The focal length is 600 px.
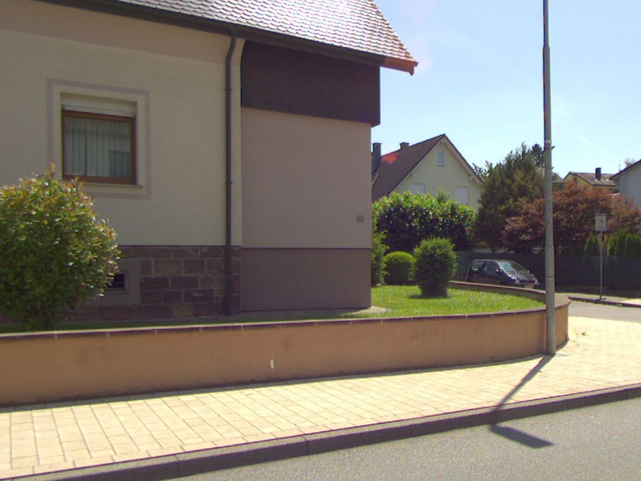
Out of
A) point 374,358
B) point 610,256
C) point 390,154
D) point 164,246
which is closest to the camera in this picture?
point 374,358

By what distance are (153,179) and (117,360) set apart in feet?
14.4

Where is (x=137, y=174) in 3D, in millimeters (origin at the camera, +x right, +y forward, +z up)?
(-2864, 9774, 998)

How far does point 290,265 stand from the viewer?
11.3 meters

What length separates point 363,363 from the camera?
7.38 metres

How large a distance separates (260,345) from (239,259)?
14.0ft

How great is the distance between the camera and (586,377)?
686 cm

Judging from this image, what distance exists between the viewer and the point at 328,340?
7.13m

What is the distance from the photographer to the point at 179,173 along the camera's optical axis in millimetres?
10072

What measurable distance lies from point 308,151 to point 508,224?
19.1 metres

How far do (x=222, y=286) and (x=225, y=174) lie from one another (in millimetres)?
1818

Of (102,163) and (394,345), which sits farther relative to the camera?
(102,163)

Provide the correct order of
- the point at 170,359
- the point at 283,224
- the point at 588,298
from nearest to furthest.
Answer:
the point at 170,359 < the point at 283,224 < the point at 588,298

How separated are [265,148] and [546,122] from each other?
493cm

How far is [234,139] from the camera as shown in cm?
1049

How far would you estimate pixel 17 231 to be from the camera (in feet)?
22.0

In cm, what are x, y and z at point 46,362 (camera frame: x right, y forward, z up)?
(-254, 578, -109)

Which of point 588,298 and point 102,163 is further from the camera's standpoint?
point 588,298

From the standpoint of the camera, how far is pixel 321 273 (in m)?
11.5

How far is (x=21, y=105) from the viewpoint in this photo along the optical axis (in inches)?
359

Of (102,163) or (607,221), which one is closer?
(102,163)

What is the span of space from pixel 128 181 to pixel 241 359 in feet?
13.9

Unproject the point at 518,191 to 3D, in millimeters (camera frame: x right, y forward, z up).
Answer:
(10146, 30220, 2408)
